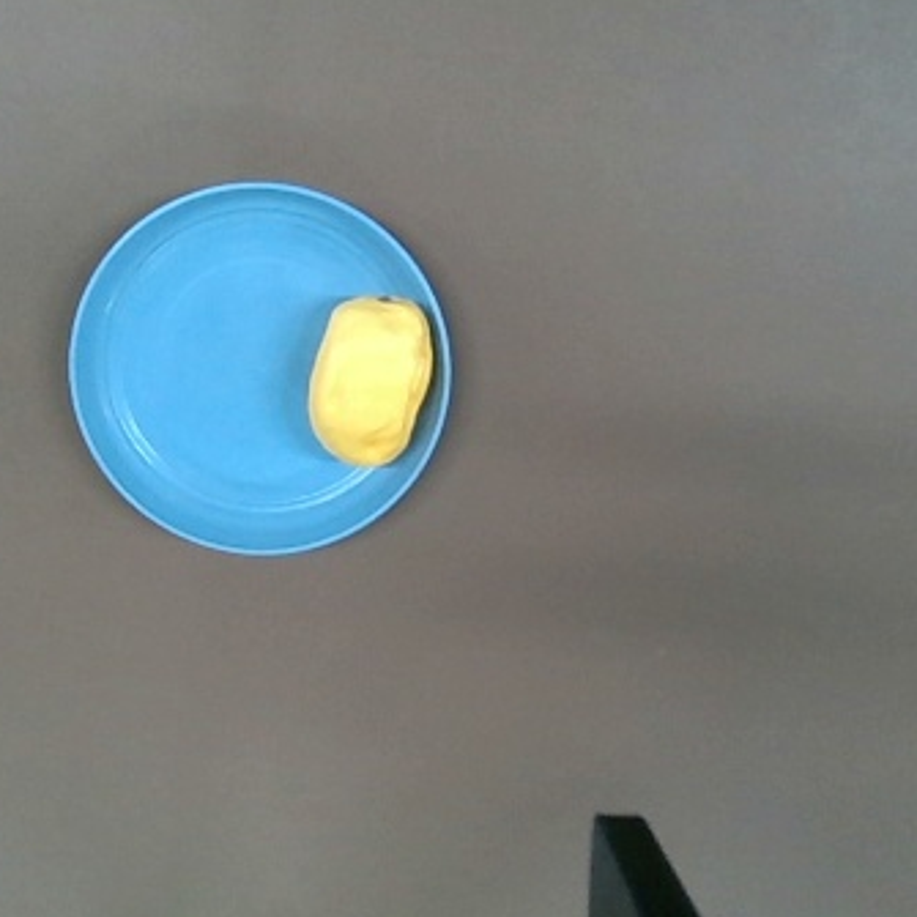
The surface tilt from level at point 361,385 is 6 degrees.
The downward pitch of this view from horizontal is 73 degrees.
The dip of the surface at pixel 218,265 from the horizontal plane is 1 degree.
